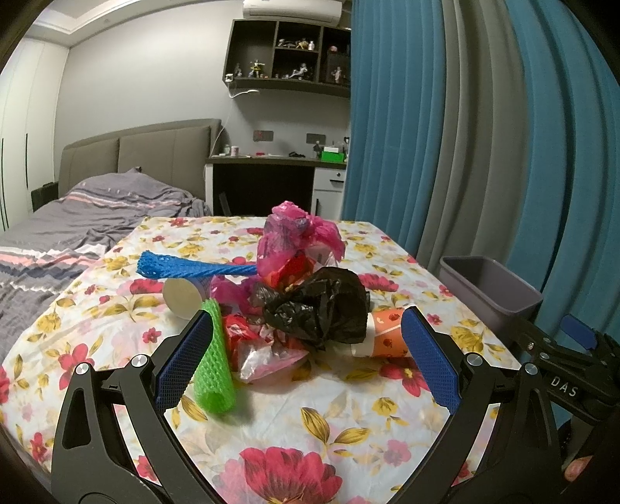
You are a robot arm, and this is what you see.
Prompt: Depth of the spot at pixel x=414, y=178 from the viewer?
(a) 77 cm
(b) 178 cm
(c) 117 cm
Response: (a)

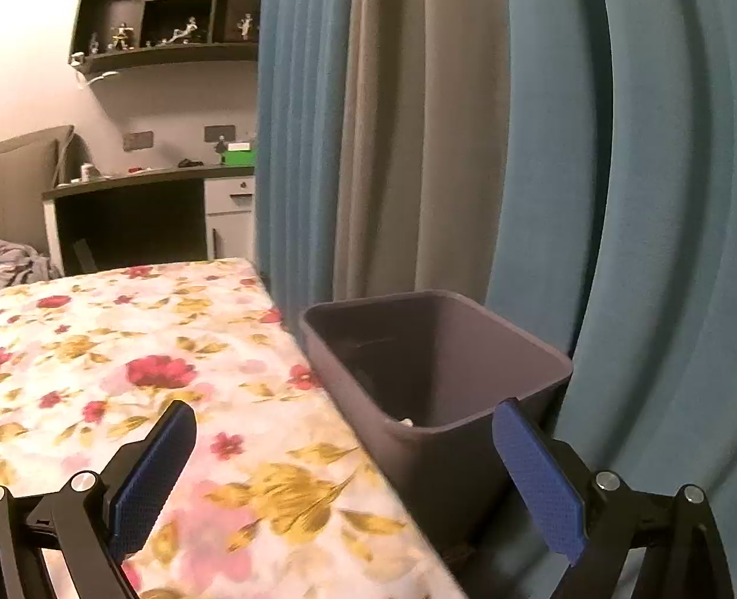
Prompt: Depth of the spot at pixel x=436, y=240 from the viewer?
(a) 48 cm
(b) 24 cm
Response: (a)

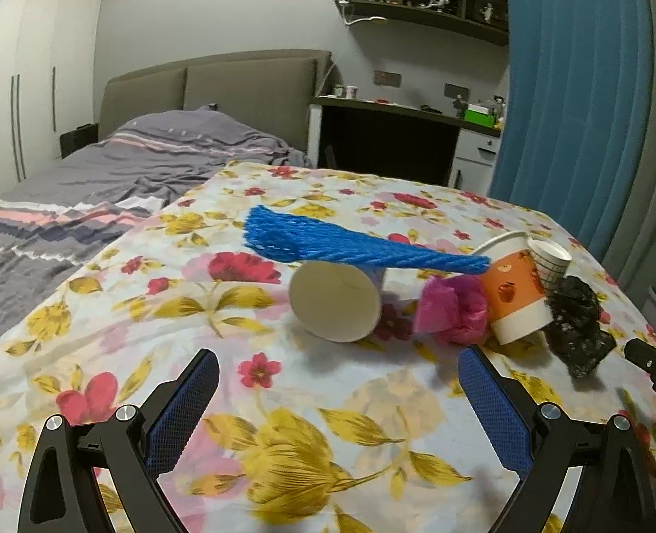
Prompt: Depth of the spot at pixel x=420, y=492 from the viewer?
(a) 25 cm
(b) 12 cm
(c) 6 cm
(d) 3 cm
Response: (b)

